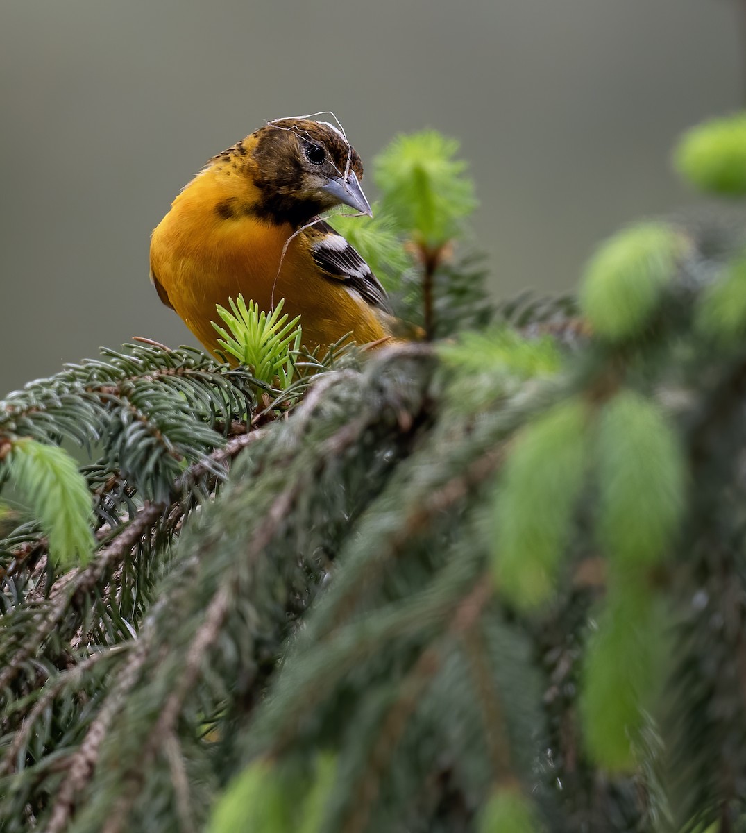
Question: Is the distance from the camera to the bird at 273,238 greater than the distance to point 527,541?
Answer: Yes

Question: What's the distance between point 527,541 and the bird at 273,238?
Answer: 262 millimeters

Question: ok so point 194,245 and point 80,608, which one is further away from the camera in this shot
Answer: Point 194,245

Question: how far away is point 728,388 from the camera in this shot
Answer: 239 millimeters

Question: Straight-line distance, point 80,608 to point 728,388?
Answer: 130 millimeters

